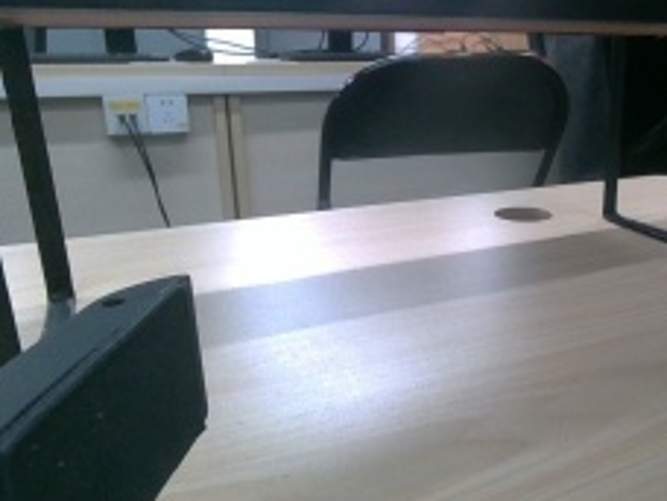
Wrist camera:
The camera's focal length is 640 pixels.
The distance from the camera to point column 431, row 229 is 59.8 centimetres.
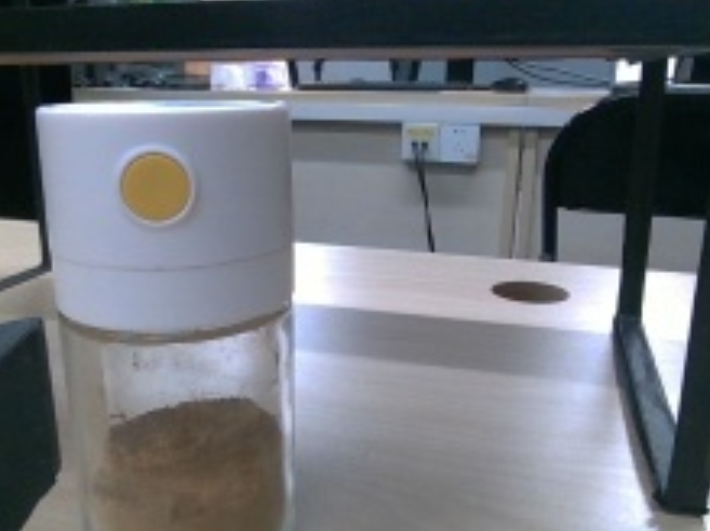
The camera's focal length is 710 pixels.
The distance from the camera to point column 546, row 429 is 35.8 centimetres.
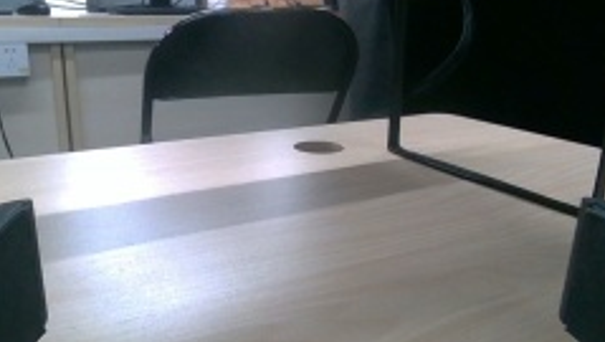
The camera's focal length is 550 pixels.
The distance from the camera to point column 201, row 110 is 175.0 centimetres.
